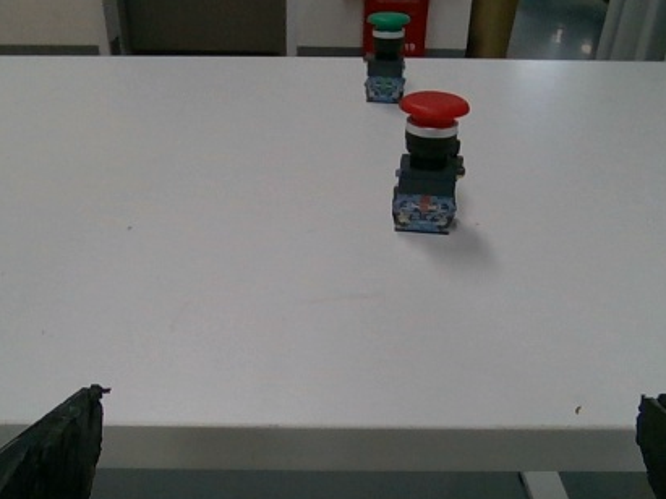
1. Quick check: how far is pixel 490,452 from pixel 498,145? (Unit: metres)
0.32 metres.
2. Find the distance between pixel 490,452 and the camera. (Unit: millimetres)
260 millimetres.
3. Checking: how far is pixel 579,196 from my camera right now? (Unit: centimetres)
44 centimetres.
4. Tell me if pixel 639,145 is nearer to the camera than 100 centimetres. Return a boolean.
True
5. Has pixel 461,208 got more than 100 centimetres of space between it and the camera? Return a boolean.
False
